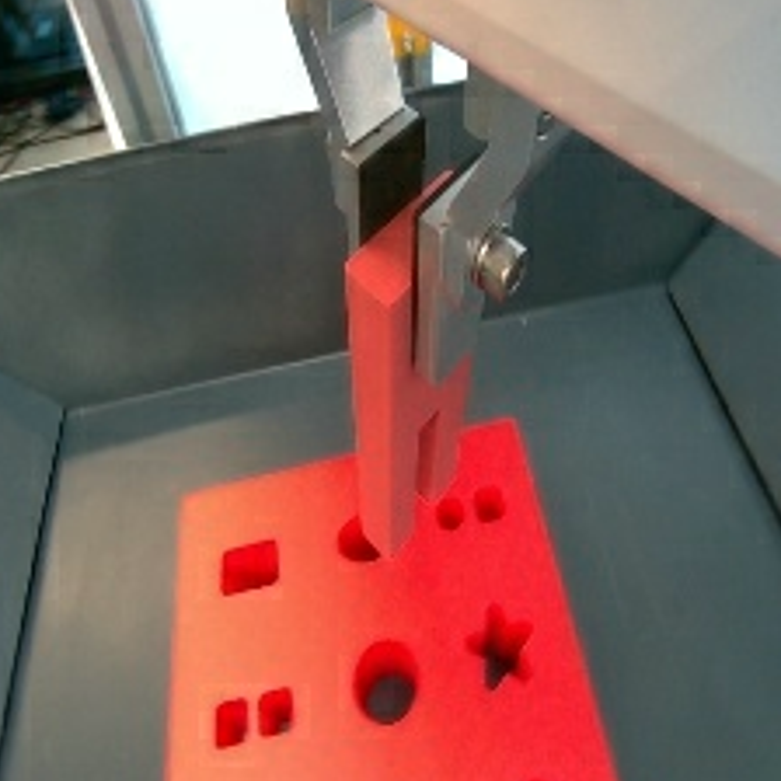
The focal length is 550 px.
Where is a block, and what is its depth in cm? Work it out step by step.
Position in the image: (430, 709)
Endpoints: (176, 650), (580, 650)
Apparent size = 580 - 176 = 404 px
Real size: about 23.1 cm
Distance from the camera = focal length * real size / apparent size = 550 * 23.1 / 404 = 31.4 cm
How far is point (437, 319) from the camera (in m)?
0.131
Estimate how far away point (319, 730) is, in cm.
29.2
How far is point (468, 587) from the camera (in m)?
0.321
